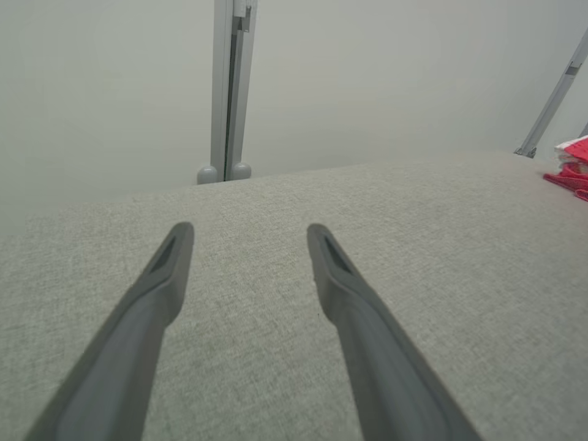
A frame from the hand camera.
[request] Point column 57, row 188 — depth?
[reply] ~16.9 in
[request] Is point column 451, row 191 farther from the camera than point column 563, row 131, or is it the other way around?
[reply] point column 563, row 131
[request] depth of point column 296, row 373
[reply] ~4.9 in
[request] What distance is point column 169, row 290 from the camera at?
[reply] ~3.0 in
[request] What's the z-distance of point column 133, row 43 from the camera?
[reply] ~14.9 in
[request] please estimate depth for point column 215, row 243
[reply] ~7.3 in
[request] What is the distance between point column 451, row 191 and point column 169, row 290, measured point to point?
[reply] ~11.8 in
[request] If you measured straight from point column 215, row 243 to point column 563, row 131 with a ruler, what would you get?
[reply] ~50.7 in
